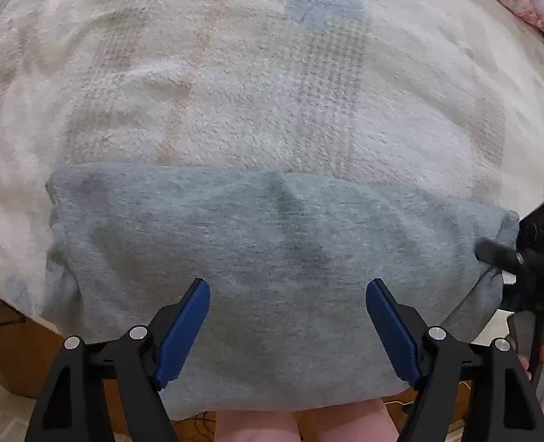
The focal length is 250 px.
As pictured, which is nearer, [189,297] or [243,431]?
[189,297]

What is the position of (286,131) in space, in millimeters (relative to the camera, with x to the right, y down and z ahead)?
(10, -64, 172)

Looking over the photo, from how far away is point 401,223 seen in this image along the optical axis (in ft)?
0.532

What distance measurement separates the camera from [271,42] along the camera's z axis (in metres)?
0.167

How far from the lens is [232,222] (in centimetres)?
14.9

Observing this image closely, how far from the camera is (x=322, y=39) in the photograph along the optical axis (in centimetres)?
17.1

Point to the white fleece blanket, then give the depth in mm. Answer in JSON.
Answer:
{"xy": [248, 88], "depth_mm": 168}

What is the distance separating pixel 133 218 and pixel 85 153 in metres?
0.076

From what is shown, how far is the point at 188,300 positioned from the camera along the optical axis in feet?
0.314

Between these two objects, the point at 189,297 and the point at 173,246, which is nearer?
the point at 189,297

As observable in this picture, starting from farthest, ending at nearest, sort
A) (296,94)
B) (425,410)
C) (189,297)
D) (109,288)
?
1. (296,94)
2. (109,288)
3. (189,297)
4. (425,410)

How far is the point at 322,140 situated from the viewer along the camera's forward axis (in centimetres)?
17.5

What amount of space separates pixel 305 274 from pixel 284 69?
15.2 centimetres

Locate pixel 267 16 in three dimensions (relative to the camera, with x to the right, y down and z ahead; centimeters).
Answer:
(-0.7, -17.5, 16.3)

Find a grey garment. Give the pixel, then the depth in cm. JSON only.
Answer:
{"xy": [255, 256], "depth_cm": 14.7}

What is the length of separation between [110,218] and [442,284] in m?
0.244

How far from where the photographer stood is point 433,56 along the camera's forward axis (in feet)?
0.598

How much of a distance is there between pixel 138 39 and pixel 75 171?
0.126 m

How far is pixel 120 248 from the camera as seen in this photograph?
0.136 metres
